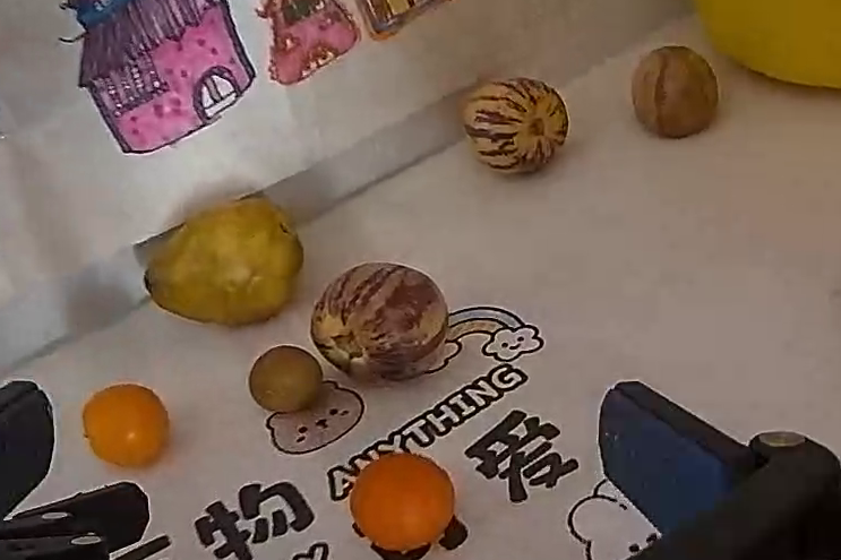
If you cut the photo vertically between the small brown round fruit at pixel 670,87 and the oval fruit at pixel 514,123, would the oval fruit at pixel 514,123 be on the left-hand piece?
yes
Cropping steadily from the right border, which object starts losing pixels first: the oval fruit at pixel 514,123 or the small brown round fruit at pixel 670,87?
the small brown round fruit
If the camera had to face the yellow bowl at pixel 815,16 squarely, which way would it rotate, left or right?
right
